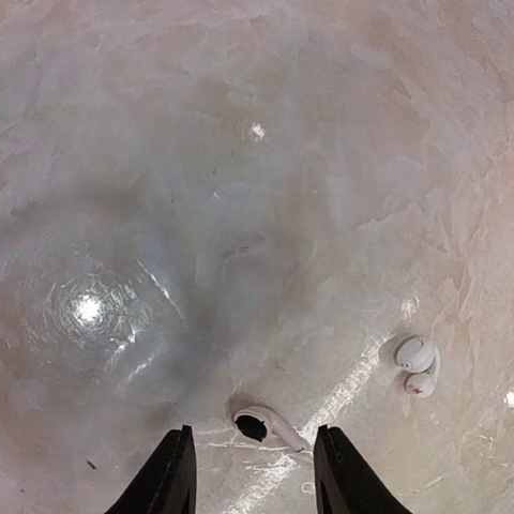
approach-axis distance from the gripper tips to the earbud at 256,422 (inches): 1.4
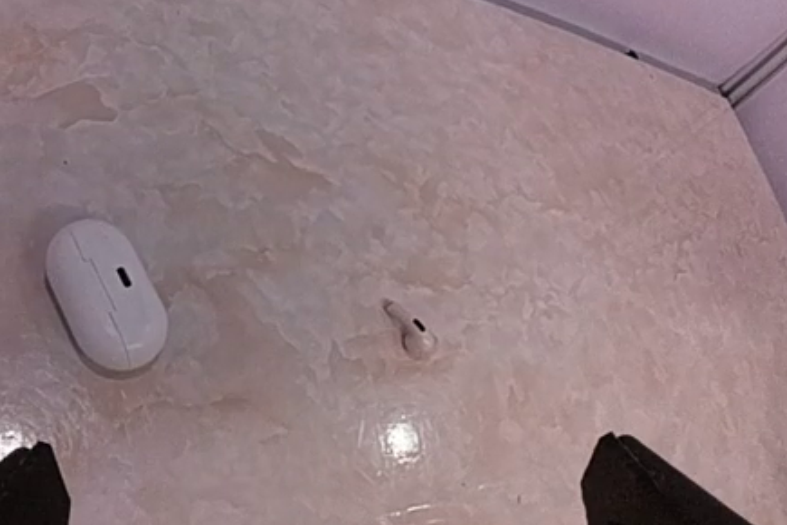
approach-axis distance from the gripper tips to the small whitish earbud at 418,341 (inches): 7.0
